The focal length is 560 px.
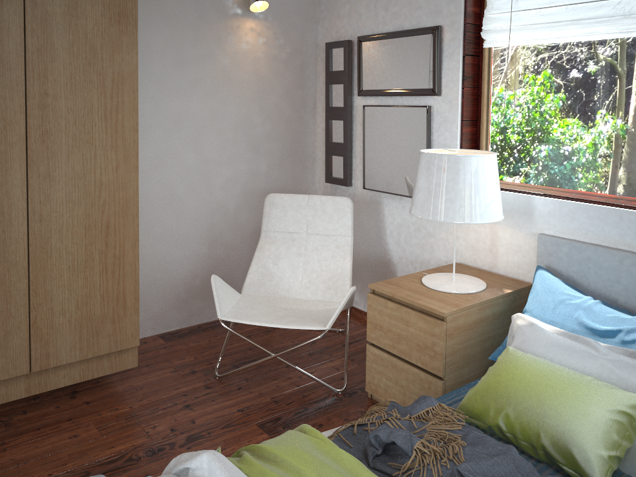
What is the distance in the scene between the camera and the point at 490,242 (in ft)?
9.06

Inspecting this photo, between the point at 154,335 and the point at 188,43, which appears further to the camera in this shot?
the point at 154,335

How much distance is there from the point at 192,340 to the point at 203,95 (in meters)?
1.37

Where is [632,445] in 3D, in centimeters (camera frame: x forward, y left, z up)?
(165, -85, -55)

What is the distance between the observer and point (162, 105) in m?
3.03

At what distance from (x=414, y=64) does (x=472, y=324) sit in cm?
138

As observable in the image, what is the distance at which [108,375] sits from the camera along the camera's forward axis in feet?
9.30

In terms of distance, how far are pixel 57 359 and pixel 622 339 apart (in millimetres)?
2128

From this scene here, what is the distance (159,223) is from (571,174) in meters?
2.13

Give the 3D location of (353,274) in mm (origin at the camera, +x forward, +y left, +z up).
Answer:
(3606, -223, -216)

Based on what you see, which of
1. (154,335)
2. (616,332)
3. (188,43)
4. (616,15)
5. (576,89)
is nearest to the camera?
(616,332)

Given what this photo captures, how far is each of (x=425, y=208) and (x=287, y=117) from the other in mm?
1481

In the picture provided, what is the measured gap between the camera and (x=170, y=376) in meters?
2.83

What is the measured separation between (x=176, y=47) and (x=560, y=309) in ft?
7.52

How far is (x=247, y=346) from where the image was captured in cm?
317

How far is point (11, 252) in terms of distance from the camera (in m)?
2.20

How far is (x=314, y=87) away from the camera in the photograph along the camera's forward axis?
363cm

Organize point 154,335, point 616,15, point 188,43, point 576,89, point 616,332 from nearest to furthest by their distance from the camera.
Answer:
point 616,332 → point 616,15 → point 576,89 → point 188,43 → point 154,335

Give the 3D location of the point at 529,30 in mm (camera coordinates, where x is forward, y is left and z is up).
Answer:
(2487, -978, 955)

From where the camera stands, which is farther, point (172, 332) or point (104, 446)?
point (172, 332)

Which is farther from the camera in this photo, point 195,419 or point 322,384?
point 322,384

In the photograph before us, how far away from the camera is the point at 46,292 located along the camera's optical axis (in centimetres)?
231

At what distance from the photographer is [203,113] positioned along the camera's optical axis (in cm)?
319
